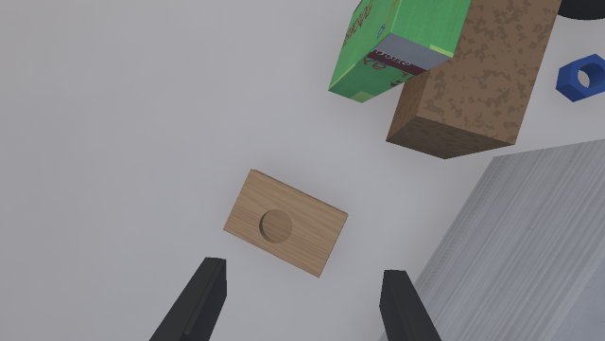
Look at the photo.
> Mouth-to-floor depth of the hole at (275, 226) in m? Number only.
0.010
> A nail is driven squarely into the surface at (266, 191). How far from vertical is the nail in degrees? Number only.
0
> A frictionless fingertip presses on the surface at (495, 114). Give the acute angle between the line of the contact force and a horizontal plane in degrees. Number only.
90
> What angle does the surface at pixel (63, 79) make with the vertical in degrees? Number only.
90
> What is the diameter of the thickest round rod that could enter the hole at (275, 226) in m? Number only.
0.024
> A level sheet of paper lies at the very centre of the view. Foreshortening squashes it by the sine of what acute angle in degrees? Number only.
84
